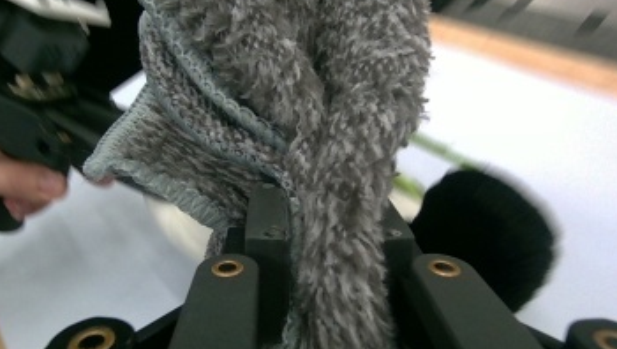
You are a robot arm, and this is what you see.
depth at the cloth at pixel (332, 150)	83 millimeters.
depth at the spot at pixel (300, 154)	88 millimeters.
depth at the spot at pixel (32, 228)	377 millimeters.
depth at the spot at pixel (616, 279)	260 millimeters.
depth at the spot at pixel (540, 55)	428 millimeters.
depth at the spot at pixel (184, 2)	90 millimeters.
